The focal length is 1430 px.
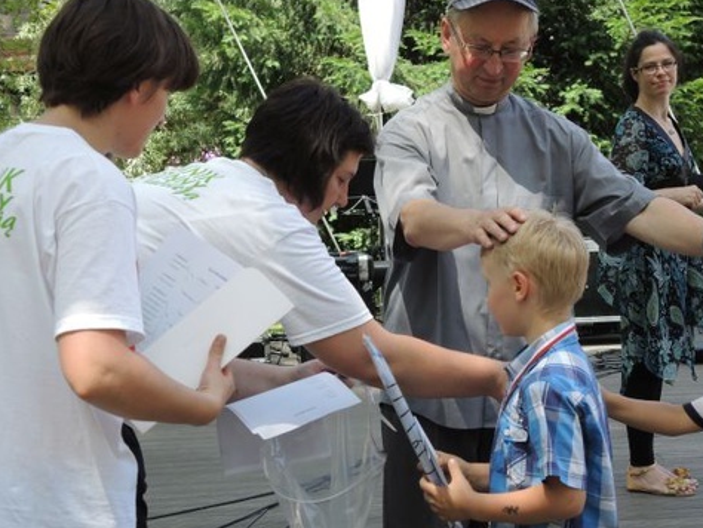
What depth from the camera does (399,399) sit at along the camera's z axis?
2580mm

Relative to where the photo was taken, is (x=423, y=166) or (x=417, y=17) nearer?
(x=423, y=166)

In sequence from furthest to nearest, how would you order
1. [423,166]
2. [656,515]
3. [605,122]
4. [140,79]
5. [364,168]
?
[605,122] → [364,168] → [656,515] → [423,166] → [140,79]

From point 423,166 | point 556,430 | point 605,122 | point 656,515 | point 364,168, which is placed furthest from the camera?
point 605,122

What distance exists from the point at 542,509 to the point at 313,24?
17572mm

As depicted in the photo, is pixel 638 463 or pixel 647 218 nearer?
pixel 647 218

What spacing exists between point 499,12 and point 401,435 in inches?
42.0

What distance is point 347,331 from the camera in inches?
112

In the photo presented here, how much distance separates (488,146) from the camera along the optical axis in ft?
11.6

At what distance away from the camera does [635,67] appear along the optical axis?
677 centimetres

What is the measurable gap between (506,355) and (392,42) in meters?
8.35

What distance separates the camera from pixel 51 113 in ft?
7.65

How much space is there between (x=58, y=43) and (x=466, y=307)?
1458mm

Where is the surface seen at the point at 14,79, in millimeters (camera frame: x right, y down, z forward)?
(-8677, -4749, 36715)

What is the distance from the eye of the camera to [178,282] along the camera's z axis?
243 centimetres

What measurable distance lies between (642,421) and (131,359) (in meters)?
1.73

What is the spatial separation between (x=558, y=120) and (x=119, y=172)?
1.75 metres

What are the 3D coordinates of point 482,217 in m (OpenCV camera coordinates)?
(0.27, -0.10, 2.96)

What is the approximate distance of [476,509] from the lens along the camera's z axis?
2762 mm

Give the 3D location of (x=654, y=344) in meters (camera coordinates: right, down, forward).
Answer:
(1.40, 0.37, 6.62)

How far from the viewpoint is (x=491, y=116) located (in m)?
3.56

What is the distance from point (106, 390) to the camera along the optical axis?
204 cm

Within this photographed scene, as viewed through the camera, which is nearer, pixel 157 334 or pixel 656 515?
pixel 157 334
